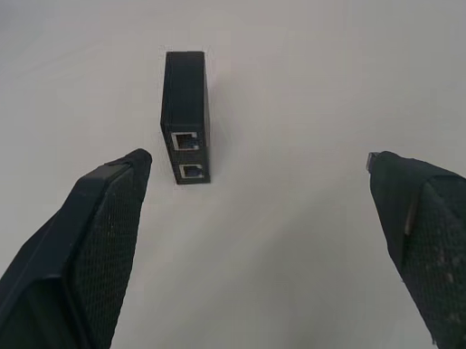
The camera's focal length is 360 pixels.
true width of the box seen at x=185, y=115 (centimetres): 2.1
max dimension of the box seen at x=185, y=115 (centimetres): 6.8
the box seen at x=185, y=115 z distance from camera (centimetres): 15.9
